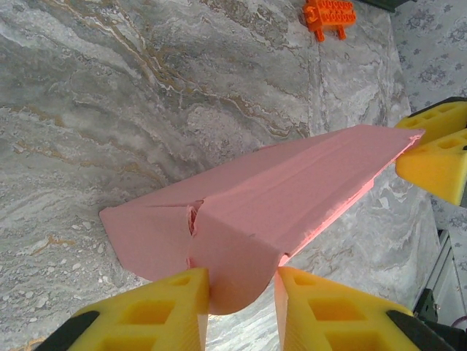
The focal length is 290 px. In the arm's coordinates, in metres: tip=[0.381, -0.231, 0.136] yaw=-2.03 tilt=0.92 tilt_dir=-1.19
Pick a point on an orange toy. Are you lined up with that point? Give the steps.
Orange toy: pixel (325, 14)
Spot straight below the gripper: (241, 283)
Offset right in the image ≈ 0.210 m
Offset up in the image ≈ 0.271 m
Image right, in the arm's axes = (cos(yaw), sin(yaw)) = (cos(-2.03), sin(-2.03)) = (-0.443, -0.896)
Image up, in the arm's axes = (-sin(yaw), cos(yaw)) = (0.896, -0.443)
Move = offset right · image right + offset up · image up = 0.210 · (-0.443, -0.896) + 0.271 · (0.896, -0.443) = (0.150, -0.308) m
Target = tip + move = (0.381, -0.231) + (0.150, -0.308) = (0.531, -0.539) m
Distance to move = √(0.150² + (-0.308)²) = 0.343 m
Lined up (within 0.02 m)? 0.343 ≥ 0.02, so no
